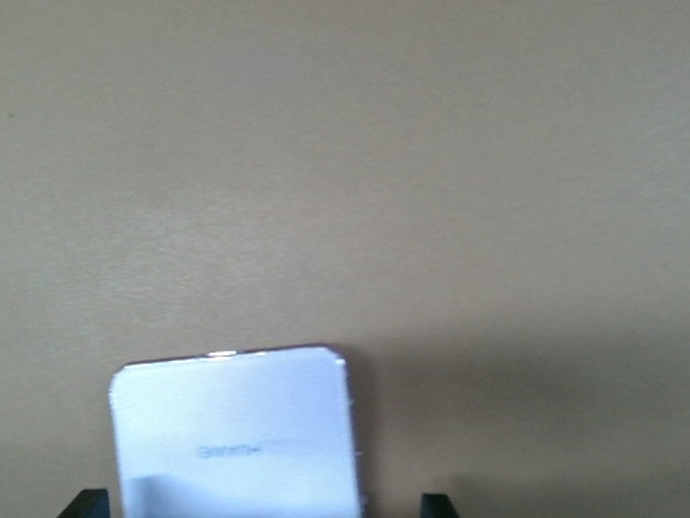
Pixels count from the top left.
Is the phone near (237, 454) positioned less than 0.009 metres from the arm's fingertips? no
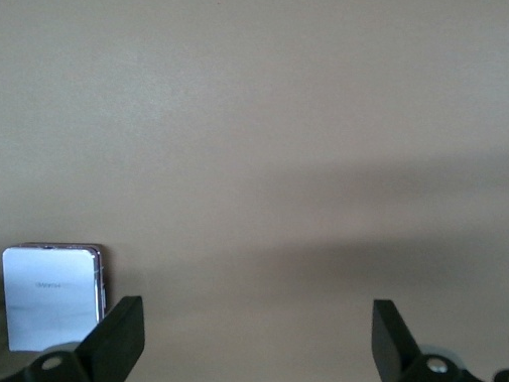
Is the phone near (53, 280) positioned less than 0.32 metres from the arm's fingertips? yes
